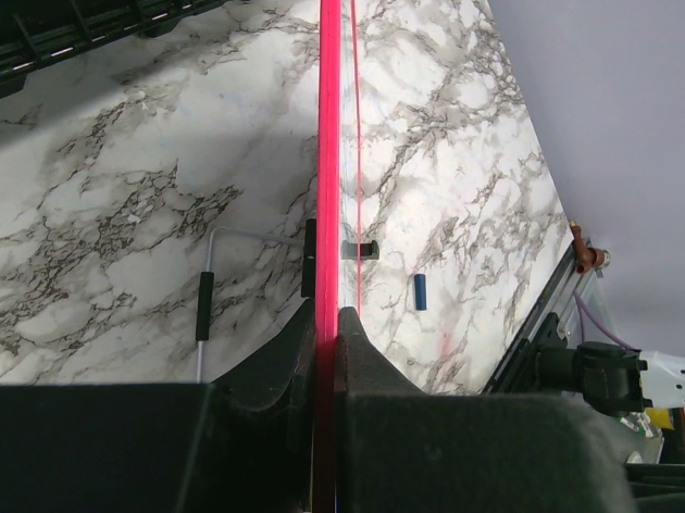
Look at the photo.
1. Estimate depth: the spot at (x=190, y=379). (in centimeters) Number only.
32.2
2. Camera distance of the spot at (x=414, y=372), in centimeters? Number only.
48.0
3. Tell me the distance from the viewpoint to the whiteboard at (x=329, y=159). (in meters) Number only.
0.120
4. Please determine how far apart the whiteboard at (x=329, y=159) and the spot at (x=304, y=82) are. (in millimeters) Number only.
334
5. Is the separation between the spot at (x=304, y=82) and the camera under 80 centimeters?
Yes
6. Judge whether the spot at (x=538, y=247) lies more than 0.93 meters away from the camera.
No
